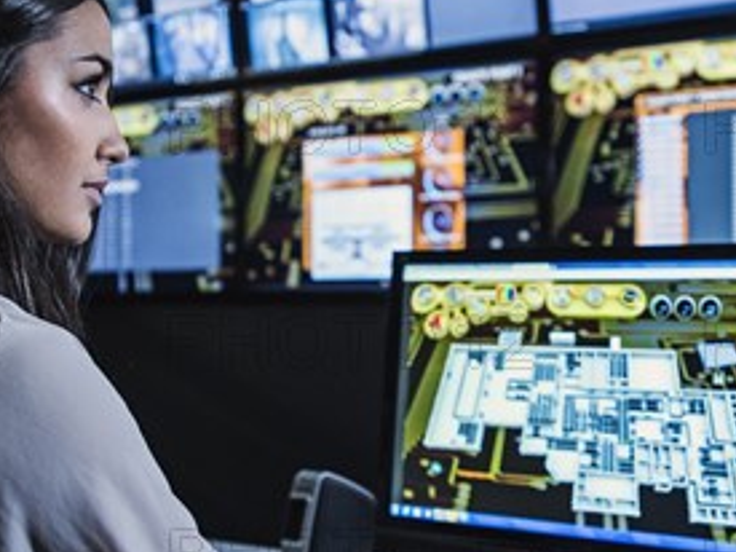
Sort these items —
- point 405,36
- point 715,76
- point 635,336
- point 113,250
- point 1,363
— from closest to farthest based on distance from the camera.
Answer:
1. point 1,363
2. point 635,336
3. point 715,76
4. point 405,36
5. point 113,250

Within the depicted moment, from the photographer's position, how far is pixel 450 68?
2.97 m

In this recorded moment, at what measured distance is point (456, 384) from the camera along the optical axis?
1.82 metres

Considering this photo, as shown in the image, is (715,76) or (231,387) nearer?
(715,76)

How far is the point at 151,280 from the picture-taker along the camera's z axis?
3.52 metres

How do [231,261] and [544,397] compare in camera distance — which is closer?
[544,397]

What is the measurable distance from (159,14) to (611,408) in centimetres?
207

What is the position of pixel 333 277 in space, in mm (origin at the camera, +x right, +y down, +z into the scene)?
(-74, 3, 3135)

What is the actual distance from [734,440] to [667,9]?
1.25m

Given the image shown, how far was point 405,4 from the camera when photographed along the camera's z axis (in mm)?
3012

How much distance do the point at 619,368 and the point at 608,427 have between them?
68mm

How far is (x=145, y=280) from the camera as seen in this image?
11.6 feet

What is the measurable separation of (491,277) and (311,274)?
1392mm

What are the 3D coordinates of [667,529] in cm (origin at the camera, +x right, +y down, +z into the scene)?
(33, 28, 160)

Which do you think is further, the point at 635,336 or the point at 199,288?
the point at 199,288

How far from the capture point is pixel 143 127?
3.53 m

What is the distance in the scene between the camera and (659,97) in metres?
2.62

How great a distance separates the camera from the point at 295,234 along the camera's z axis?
3.21 meters

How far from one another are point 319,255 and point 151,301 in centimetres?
61

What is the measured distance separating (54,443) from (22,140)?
293mm

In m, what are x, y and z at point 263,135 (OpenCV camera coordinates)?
(-0.23, -0.31, 3.28)

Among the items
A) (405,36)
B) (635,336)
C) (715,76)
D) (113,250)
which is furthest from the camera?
(113,250)

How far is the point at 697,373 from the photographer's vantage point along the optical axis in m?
1.61
